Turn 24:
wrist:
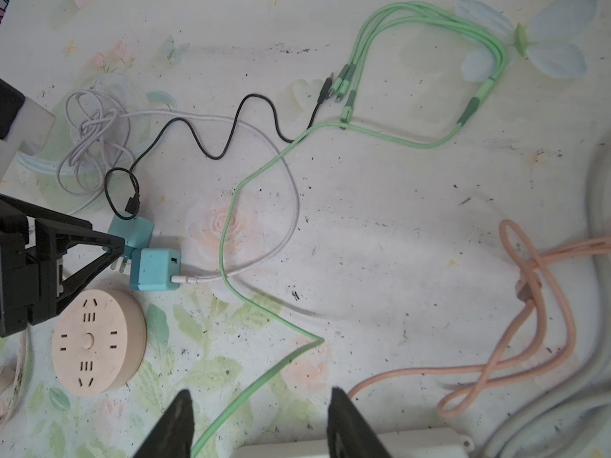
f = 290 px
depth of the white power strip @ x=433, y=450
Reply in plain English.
Around 21.1 cm.

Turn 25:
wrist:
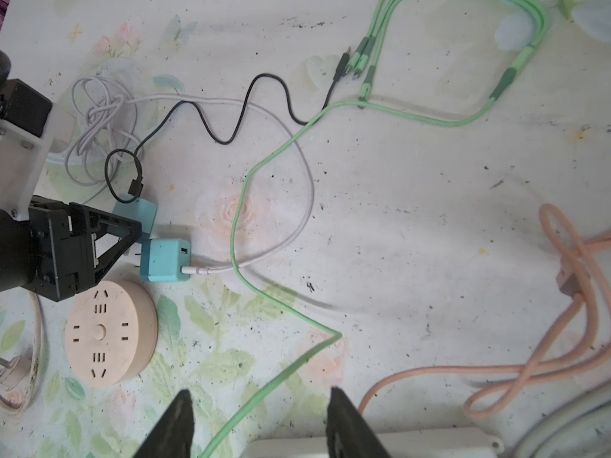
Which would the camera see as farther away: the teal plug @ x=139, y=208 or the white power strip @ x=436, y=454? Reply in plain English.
I'd go with the teal plug.

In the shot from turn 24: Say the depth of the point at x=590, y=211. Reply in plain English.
Roughly 25.6 cm.

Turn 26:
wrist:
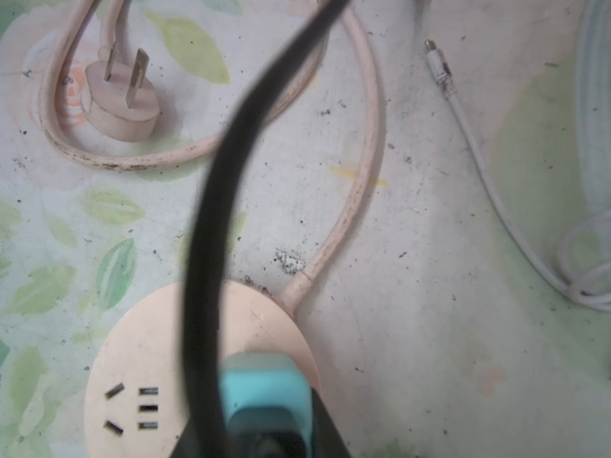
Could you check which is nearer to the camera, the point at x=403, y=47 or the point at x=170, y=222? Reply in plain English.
It's the point at x=170, y=222.

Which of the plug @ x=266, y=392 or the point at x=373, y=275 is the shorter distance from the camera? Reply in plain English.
It looks like the plug @ x=266, y=392 is nearer.

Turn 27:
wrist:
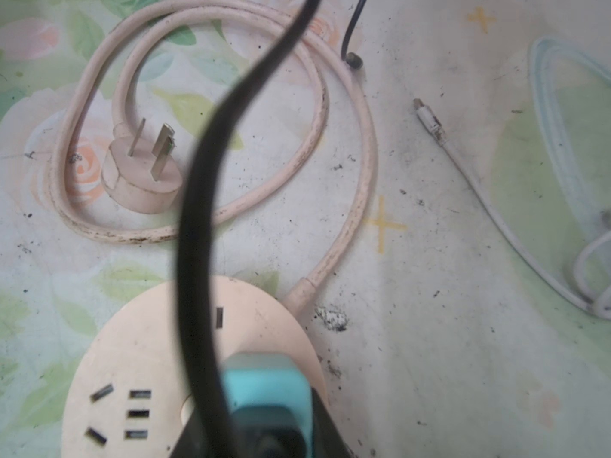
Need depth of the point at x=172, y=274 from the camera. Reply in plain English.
Roughly 12.6 cm from the viewpoint.

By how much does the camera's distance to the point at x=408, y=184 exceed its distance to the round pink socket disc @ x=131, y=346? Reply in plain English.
8.6 cm behind.

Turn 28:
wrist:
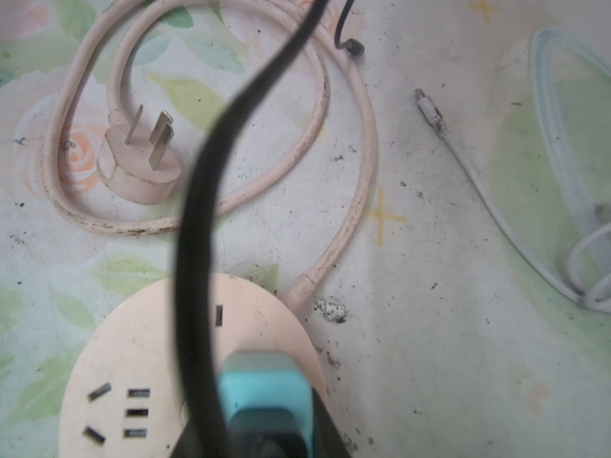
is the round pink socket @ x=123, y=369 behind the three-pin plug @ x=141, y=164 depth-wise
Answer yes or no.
no

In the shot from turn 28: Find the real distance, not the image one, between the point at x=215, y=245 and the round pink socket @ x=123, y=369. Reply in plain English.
It comes to 6.7 cm.

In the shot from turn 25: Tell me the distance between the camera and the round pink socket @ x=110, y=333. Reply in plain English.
Estimated at 26.1 cm.

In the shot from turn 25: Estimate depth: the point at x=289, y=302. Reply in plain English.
Close to 26.4 cm.

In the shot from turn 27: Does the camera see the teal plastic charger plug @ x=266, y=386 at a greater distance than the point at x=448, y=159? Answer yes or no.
no

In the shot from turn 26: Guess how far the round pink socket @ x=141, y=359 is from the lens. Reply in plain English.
I'd estimate 10.5 cm.

